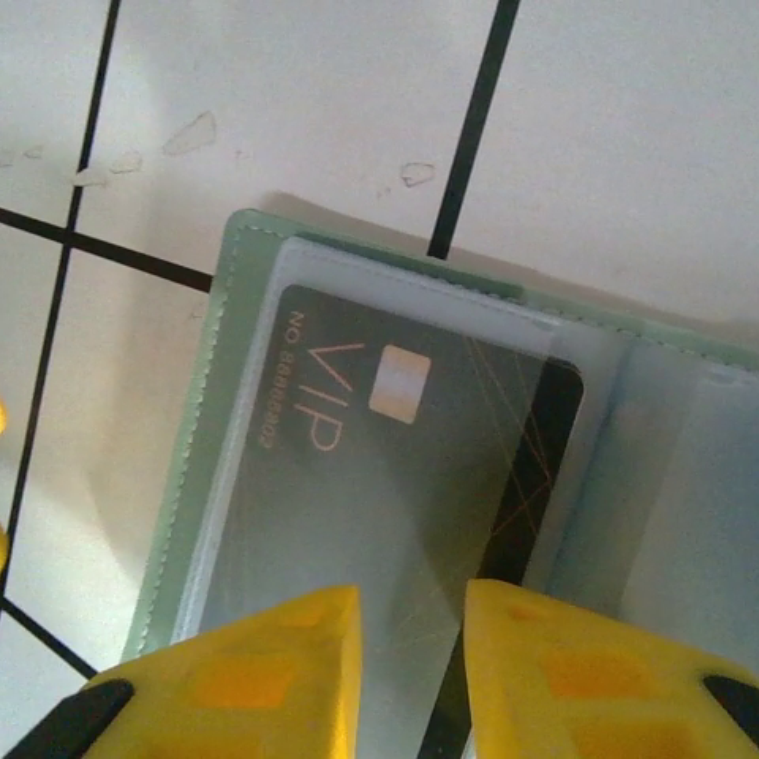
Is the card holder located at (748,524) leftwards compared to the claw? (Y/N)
N.
